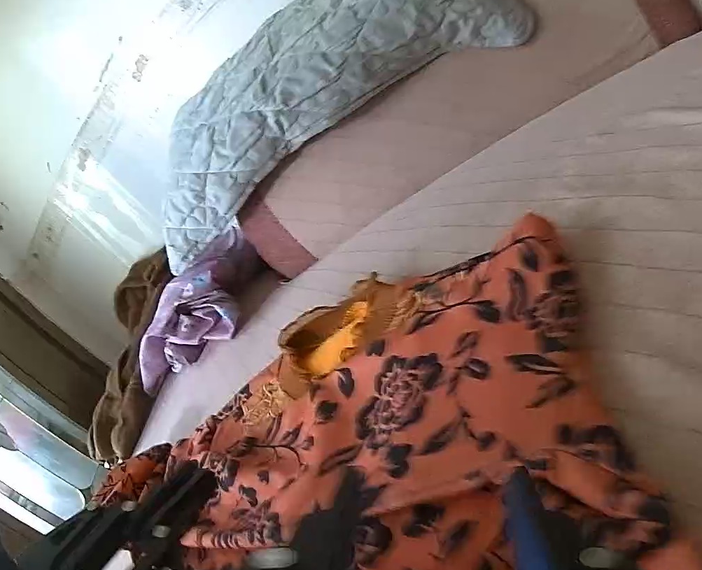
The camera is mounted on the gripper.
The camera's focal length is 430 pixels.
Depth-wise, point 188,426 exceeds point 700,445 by 44 cm.
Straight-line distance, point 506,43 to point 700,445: 51 cm.
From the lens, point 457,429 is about 21 cm away.
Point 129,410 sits 73 cm from the camera.
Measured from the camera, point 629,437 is 15 cm away.
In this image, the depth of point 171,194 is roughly 65 cm.
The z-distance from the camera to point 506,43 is 46 cm.
